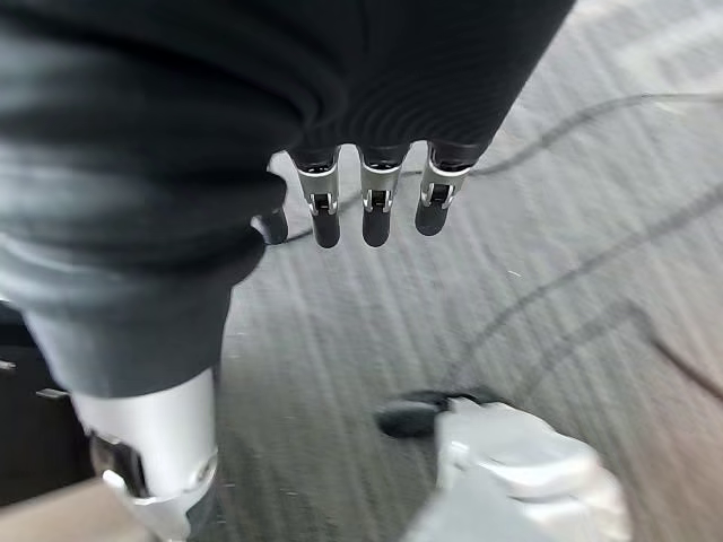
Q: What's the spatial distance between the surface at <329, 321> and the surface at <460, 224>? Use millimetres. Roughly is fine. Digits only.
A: 298
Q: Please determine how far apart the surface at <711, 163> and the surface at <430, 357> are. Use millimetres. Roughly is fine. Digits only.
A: 551
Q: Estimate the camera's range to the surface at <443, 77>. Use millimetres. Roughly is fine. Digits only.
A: 70
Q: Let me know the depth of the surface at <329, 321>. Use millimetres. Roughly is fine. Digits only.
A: 675
